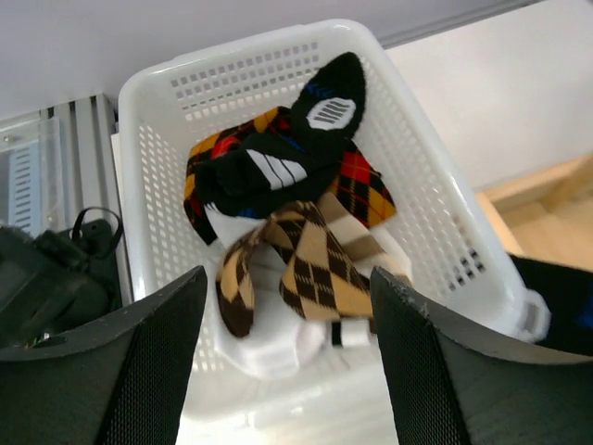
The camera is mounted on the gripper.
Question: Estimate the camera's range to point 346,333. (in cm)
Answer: about 32.3 cm

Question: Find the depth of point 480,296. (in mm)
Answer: about 269 mm

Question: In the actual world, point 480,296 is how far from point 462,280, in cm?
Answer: about 2.4 cm

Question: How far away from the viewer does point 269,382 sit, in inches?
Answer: about 11.3 in

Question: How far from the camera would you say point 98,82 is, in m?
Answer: about 0.495 m

